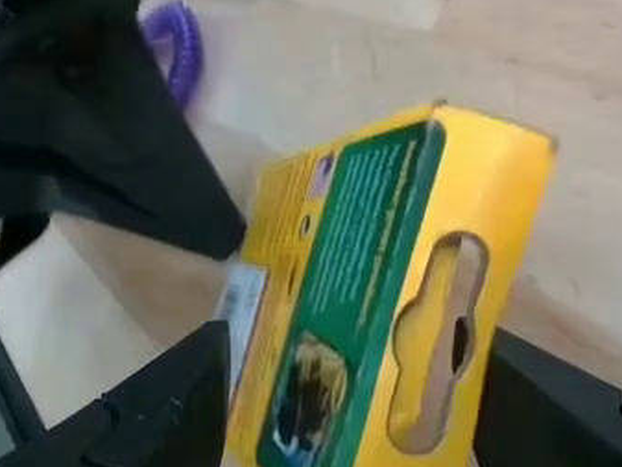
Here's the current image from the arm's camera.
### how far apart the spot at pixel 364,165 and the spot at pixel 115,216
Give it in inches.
about 3.8 in

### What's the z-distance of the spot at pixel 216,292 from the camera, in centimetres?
about 18.9 cm

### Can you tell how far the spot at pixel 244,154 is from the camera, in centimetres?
about 19.8 cm

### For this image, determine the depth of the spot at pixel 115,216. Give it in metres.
about 0.177 m

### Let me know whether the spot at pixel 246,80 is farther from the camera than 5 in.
yes

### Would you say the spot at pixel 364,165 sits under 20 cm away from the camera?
yes

